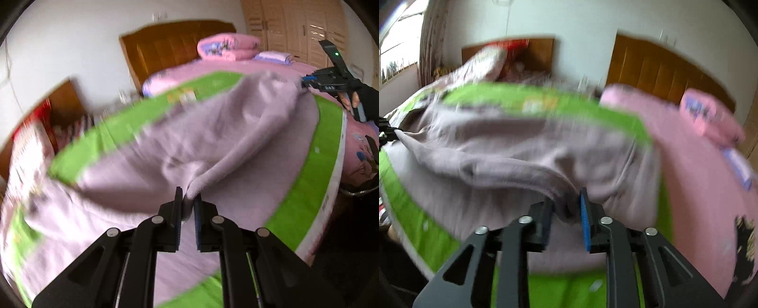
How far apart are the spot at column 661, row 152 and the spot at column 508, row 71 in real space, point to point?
142.6 cm.

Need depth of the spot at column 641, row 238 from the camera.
6.4 cm.

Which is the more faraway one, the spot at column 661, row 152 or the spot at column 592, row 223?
The spot at column 661, row 152.

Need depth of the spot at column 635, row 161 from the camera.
19.4 cm.

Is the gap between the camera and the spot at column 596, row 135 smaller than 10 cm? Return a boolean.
False

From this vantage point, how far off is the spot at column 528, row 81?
116.3 cm.

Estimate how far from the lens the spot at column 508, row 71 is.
117.8 cm.

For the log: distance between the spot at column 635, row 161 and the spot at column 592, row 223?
14.7 cm.

